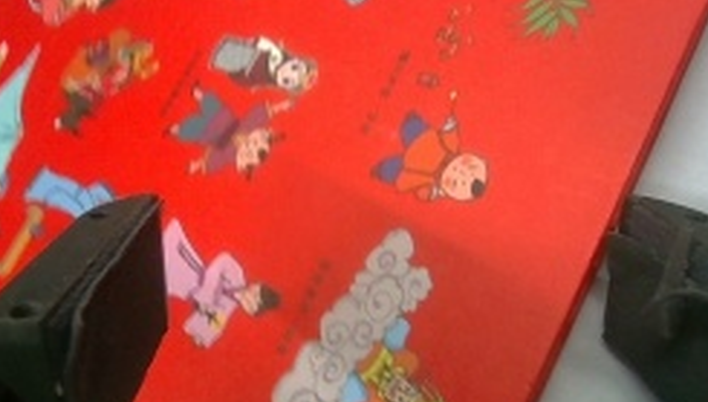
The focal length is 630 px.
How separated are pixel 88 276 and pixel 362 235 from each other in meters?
0.048

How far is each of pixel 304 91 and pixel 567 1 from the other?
5.5 centimetres

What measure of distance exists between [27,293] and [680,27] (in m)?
0.102

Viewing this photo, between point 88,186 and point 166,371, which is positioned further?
point 88,186

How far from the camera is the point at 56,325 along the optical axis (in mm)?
64

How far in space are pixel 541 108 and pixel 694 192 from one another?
3.0 cm

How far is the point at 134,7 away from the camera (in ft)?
0.594

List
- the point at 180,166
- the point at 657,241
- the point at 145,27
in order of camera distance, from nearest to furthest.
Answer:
the point at 657,241
the point at 180,166
the point at 145,27

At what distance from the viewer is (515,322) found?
92 millimetres

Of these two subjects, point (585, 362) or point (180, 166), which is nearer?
point (585, 362)

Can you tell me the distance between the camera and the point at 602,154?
0.313 feet

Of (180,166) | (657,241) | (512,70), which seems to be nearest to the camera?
(657,241)

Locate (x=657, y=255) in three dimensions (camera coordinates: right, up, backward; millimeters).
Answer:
(39, -7, -82)

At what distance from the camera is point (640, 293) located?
8.4 cm

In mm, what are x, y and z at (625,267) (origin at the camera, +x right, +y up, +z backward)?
(37, -9, -87)

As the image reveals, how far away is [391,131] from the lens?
4.52 inches

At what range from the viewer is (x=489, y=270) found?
96 mm

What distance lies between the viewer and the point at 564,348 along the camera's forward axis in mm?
92

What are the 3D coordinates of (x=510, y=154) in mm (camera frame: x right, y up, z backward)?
(25, 7, -101)

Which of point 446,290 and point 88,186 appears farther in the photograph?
point 88,186

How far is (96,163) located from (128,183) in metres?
0.015

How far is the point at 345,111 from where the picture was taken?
0.406 feet
